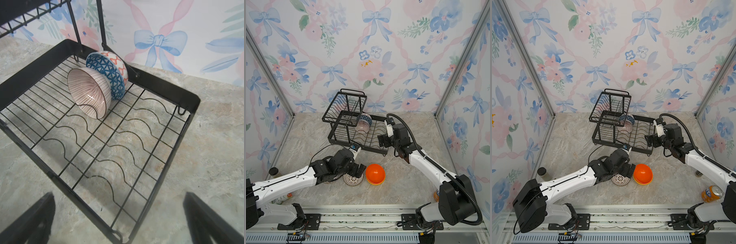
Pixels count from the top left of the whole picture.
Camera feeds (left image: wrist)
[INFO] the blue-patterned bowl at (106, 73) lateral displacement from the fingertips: 26 millimeters left
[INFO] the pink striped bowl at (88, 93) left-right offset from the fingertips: 74 millimeters left
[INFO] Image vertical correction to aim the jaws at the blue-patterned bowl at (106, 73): up
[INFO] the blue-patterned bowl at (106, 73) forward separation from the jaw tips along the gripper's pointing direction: 243 millimeters
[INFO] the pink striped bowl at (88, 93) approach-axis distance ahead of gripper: 277 millimeters
